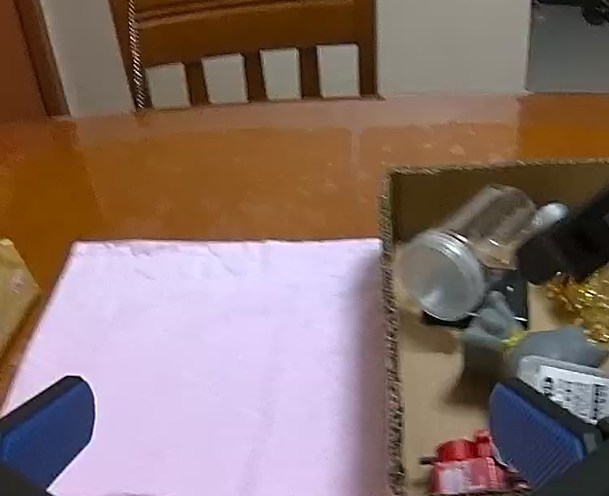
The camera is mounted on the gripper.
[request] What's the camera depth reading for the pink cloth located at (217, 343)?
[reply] Roughly 38.8 cm.
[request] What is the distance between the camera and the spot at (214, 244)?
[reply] Roughly 46.7 cm.
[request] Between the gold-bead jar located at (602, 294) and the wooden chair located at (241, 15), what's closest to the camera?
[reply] The gold-bead jar.
